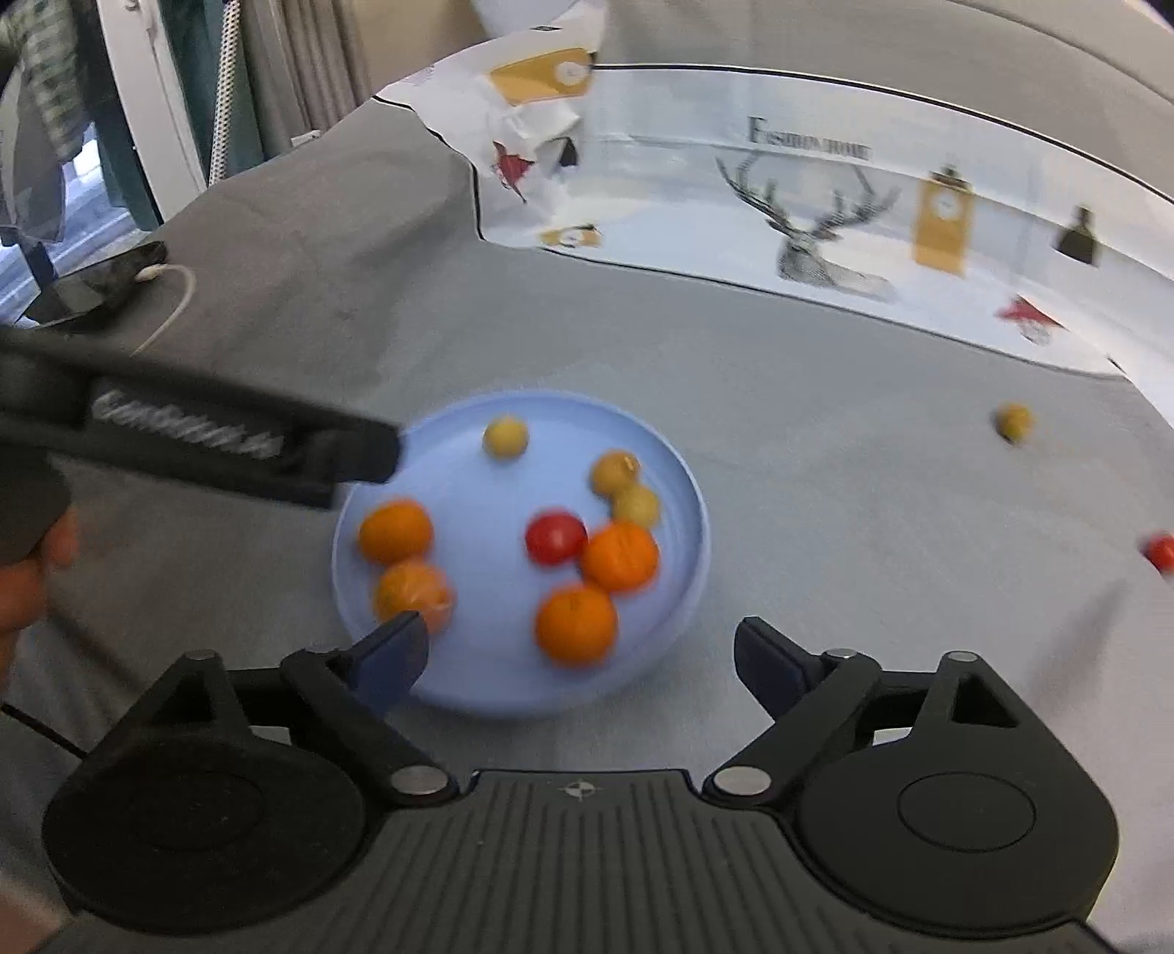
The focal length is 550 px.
- width of the red tomato at (x=556, y=538)?
A) 17 millimeters B) 9 millimeters C) 31 millimeters D) 58 millimeters
- C
- For this image, determine the depth of the pale blue plate at (x=683, y=514).
A) 105 millimeters B) 171 millimeters C) 277 millimeters
- C
